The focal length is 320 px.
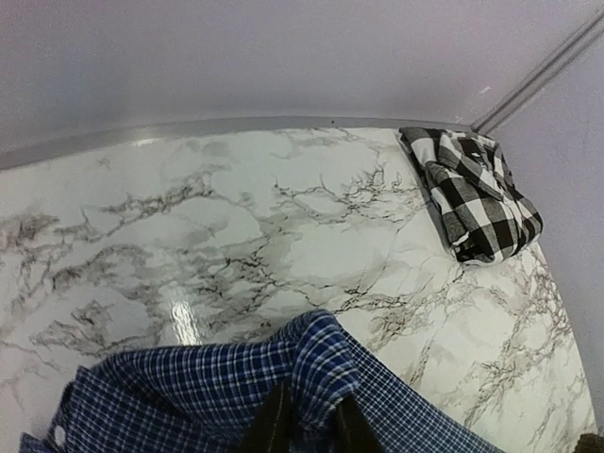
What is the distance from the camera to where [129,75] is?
22.2 cm

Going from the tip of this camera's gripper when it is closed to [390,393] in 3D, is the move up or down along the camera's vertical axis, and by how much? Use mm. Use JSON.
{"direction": "down", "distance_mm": 63}

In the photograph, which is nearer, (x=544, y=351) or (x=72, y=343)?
(x=72, y=343)

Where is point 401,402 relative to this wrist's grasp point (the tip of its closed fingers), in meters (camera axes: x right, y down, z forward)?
(0.066, 0.069, 0.108)

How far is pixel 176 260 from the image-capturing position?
239 millimetres

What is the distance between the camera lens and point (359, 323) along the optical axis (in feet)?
0.915

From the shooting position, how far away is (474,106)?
501 millimetres

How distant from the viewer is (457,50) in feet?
1.121

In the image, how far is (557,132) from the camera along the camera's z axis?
45.5cm

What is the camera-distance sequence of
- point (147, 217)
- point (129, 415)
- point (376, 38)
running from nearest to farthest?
point (129, 415)
point (147, 217)
point (376, 38)

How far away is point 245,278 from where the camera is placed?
0.256 meters

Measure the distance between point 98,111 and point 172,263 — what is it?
0.162 m

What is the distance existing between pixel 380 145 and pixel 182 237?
276 millimetres

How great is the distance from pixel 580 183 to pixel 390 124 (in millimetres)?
390

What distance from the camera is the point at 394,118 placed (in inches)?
17.94

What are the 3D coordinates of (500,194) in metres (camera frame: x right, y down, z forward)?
(0.267, -0.053, 0.384)

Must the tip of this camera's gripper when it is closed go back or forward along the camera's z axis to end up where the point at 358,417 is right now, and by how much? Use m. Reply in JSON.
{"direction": "back", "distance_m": 0.022}

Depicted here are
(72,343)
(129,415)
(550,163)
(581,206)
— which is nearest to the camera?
(129,415)

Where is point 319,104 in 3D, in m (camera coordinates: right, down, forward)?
(0.014, -0.156, 0.366)

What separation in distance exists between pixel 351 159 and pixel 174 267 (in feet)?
0.763

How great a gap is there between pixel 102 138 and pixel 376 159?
0.311 meters

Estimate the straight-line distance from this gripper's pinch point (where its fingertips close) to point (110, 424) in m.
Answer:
0.103

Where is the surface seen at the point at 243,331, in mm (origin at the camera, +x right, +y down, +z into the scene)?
(-50, 77, 237)

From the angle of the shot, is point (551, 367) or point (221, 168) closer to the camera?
point (221, 168)

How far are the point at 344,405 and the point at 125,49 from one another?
27.5 cm

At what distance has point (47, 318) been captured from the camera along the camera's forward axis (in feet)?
0.581

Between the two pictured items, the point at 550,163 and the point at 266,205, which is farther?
the point at 550,163
